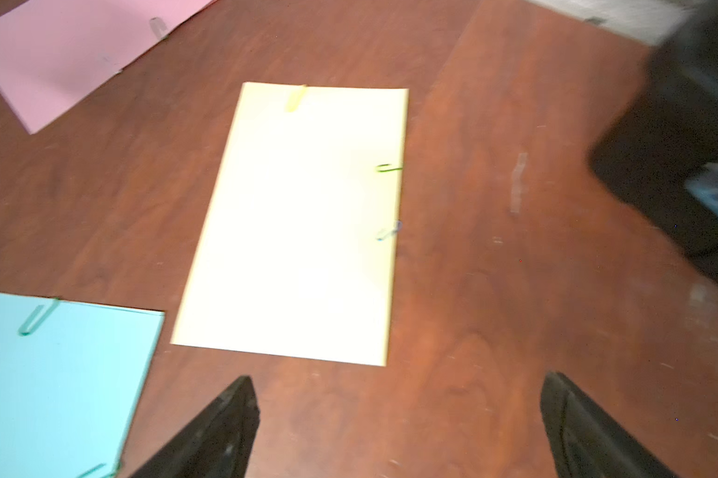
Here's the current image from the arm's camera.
The side-to-side move that centers the gripper on the yellow sheet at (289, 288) is 0.084 metres left.
